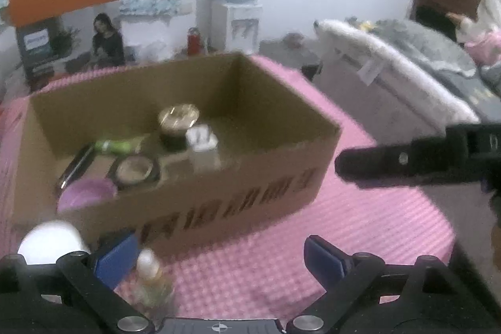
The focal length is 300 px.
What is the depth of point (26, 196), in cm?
22.4
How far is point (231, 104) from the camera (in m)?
0.469
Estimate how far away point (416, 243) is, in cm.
30.7
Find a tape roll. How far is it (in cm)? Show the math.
Pixel: (131, 170)
Opposite edges: (107, 176), (159, 164)
Size in pixels = √((159 − 107)² + (176 − 164)²) = 53 px
Real size ≈ 6.8 cm
Distance = focal length × real size ÷ size in pixels = 300 × 6.8 ÷ 53 = 38.5 cm
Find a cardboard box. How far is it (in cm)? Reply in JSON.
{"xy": [120, 101], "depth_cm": 38.5}
